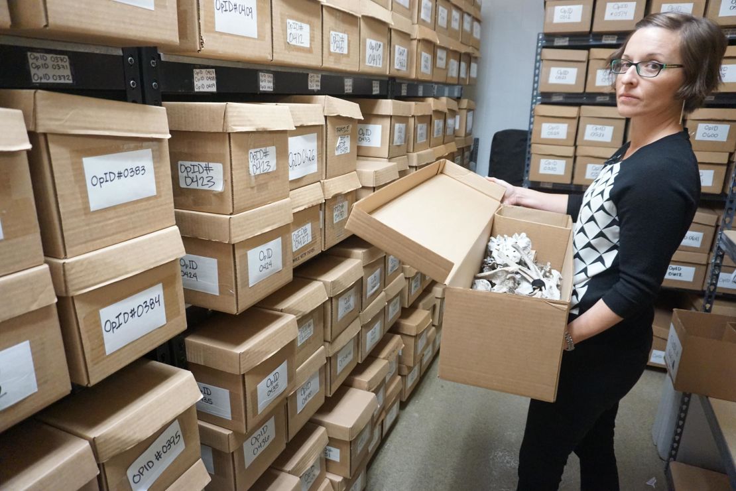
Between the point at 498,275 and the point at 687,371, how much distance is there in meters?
0.84

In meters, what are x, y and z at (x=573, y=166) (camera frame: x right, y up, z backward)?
(1.17, 0.45, -2.67)

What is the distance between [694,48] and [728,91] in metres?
1.72

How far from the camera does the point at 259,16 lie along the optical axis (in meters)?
1.02

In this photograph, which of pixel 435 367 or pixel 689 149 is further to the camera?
pixel 435 367

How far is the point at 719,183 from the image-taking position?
94.7 inches

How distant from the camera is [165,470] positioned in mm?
864

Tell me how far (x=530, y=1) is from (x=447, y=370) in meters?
2.97

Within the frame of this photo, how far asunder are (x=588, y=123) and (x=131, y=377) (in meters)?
2.52

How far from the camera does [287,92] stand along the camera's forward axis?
4.14 feet

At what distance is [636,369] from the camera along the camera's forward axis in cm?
117

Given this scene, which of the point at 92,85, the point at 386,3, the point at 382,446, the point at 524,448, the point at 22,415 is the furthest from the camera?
the point at 382,446

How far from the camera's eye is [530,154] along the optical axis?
9.02 ft

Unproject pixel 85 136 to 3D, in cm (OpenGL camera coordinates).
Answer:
(-40, 16, -67)

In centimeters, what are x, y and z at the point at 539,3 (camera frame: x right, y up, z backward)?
(113, 160, -310)

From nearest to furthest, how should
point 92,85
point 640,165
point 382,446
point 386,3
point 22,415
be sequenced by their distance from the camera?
1. point 22,415
2. point 92,85
3. point 640,165
4. point 386,3
5. point 382,446

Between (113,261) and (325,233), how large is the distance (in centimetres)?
74

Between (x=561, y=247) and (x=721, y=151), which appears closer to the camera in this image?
(x=561, y=247)

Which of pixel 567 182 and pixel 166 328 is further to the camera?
pixel 567 182

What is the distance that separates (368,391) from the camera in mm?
1776

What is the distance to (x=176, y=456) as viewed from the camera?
0.89 m

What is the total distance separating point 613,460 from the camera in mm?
1420

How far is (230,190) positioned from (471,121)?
248 cm
